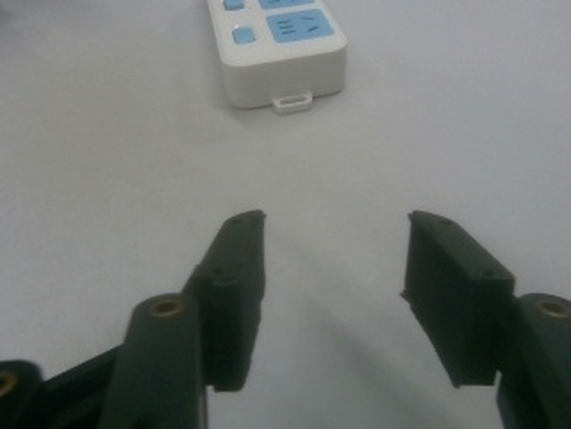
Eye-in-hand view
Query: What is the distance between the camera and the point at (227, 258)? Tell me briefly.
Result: 0.080 m from the camera.
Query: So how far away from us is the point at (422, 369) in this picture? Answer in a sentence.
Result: The point at (422, 369) sits about 0.129 m away.
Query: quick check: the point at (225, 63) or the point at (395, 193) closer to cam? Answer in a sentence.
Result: The point at (395, 193) sits closer.
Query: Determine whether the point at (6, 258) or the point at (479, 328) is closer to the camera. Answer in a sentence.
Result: The point at (479, 328) is the nearer one.
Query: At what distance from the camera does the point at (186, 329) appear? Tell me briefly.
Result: Approximately 0.063 m.
